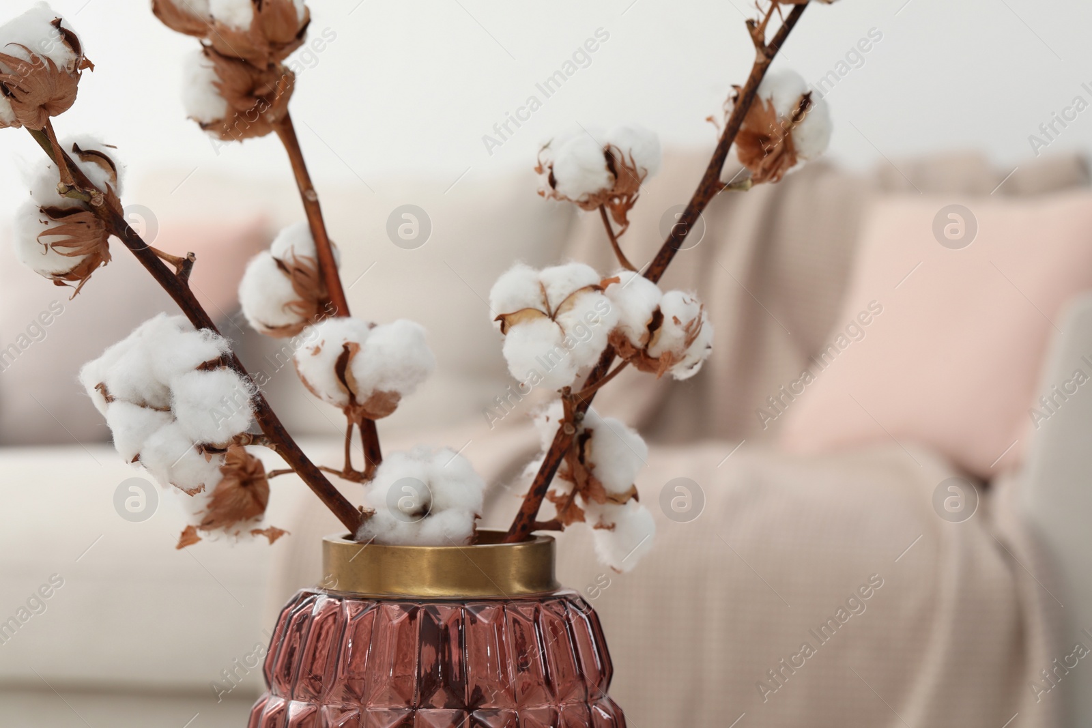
Q: Report the depth value at the twig at pixel column 207, row 323. Answer in a sentence.
A: That's 21.7 inches.
Q: i need the depth for the white fluffy cotton flower at pixel column 172, row 400
Tell me briefly.
A: Close to 20.6 inches.
Q: what depth is the gold metal vase rim at pixel column 440, row 569 at
Answer in a sentence.
A: I'd say 21.8 inches.
